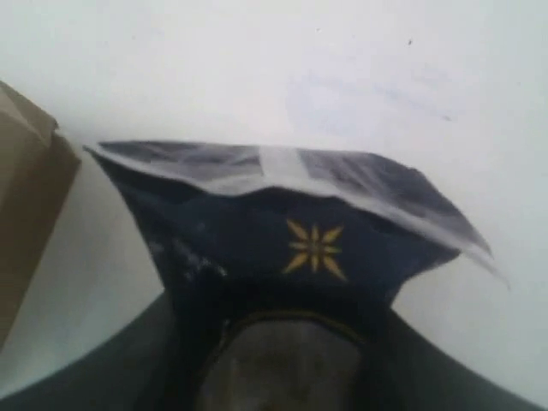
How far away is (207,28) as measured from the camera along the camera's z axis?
254mm

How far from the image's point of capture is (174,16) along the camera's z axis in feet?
0.830

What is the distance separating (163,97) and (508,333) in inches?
9.71

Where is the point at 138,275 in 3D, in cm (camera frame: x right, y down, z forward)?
(-7.5, 4.9, 23.6)

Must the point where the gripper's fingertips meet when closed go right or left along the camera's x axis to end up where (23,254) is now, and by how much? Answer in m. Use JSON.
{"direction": "left", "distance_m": 0.126}

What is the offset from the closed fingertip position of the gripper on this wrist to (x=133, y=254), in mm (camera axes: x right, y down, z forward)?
(-78, 6, 117)

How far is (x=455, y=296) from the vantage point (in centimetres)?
25.1

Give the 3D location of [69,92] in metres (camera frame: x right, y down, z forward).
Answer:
(-0.116, -0.054, 0.243)

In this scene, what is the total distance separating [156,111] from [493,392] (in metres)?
0.221

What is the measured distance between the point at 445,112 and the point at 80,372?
9.87 inches

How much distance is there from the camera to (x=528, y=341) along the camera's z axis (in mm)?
252

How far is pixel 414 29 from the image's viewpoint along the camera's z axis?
0.266 m

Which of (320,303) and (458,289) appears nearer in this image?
(320,303)

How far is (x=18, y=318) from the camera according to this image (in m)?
0.228

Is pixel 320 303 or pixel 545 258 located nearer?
pixel 320 303

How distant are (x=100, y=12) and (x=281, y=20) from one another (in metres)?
0.106

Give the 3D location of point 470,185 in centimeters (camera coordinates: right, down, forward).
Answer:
(12.1, -0.1, 25.9)

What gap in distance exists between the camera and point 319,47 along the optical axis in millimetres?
259

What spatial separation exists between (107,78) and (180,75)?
0.041 meters

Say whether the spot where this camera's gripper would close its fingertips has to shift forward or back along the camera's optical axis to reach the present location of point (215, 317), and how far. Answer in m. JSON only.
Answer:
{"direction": "back", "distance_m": 0.022}

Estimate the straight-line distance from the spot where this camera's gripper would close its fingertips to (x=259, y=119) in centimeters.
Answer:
15.0

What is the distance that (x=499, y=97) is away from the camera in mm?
266

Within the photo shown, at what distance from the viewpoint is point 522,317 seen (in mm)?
254
